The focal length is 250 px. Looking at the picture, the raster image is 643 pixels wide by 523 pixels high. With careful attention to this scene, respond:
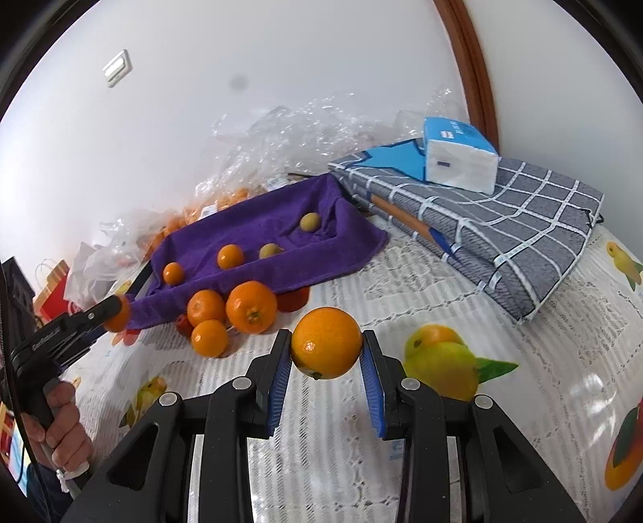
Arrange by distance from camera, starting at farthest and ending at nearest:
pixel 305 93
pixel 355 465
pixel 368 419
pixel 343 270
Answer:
1. pixel 305 93
2. pixel 343 270
3. pixel 368 419
4. pixel 355 465

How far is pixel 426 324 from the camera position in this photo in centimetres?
16.0

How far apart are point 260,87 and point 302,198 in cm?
30.7

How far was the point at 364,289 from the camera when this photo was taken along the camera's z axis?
203 millimetres

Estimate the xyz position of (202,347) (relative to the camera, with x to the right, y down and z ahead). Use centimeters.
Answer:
(-10.1, 6.0, 17.9)

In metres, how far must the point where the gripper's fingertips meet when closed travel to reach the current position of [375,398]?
0.056

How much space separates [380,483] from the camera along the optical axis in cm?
8.9

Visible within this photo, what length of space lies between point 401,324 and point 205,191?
0.508 metres

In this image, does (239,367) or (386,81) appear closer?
(239,367)

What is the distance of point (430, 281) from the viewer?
189 millimetres

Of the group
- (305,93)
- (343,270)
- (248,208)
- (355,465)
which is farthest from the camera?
(305,93)

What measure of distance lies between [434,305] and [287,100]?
19.72 inches

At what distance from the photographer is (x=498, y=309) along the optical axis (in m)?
0.146

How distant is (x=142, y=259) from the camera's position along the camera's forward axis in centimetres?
43.0

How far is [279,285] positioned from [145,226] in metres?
0.410

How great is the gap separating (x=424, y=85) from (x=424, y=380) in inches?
23.31

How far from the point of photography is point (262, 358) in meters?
0.095

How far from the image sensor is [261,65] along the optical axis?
377 mm

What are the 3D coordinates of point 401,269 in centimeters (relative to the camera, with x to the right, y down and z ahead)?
(6.6, -0.4, 21.1)

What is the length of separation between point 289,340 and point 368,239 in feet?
0.514

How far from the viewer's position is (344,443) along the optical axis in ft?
0.369

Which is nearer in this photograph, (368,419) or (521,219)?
(368,419)

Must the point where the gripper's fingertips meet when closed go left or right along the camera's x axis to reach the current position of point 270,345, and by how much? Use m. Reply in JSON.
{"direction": "left", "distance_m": 0.046}

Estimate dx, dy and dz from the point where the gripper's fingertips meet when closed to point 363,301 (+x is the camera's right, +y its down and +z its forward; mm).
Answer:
(29, -15, 66)

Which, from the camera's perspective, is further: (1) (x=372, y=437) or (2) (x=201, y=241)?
(2) (x=201, y=241)

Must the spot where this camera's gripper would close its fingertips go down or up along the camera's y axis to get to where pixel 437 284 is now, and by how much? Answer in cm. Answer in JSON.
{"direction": "up", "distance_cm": 2.8}

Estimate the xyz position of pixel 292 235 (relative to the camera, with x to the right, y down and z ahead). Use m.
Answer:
(-0.042, -0.047, 0.304)
